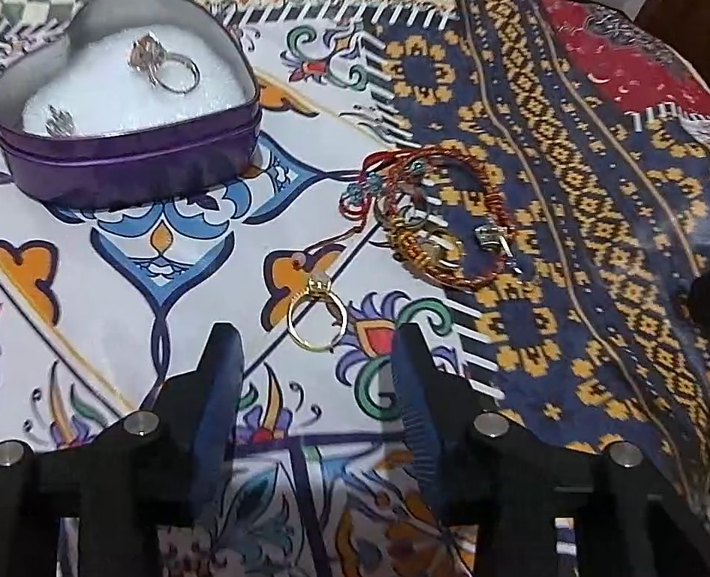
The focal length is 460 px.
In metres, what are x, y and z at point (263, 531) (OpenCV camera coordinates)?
(-0.022, 0.064, 0.107)

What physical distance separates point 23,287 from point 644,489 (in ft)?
0.541

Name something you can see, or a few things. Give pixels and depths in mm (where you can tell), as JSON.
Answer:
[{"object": "gold ring", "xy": [315, 320]}, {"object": "purple heart-shaped tin", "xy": [126, 158], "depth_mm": 128}, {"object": "silver ring", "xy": [165, 68]}]

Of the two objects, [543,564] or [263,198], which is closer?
[543,564]

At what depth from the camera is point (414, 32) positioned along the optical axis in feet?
0.722

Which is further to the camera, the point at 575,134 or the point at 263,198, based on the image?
the point at 575,134

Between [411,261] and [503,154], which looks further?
[503,154]

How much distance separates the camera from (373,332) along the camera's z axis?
0.489 feet

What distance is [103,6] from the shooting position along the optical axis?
14.8 centimetres

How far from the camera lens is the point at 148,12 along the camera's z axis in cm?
15.9

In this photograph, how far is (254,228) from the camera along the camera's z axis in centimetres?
15.6

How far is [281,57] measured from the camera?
0.206 metres

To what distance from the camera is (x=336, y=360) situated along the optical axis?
0.461ft

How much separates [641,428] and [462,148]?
0.144 m

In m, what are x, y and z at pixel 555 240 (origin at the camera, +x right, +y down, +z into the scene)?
(0.091, -0.019, 0.196)

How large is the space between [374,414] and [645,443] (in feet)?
0.333

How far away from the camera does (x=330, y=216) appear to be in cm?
16.8

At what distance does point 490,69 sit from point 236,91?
162 mm
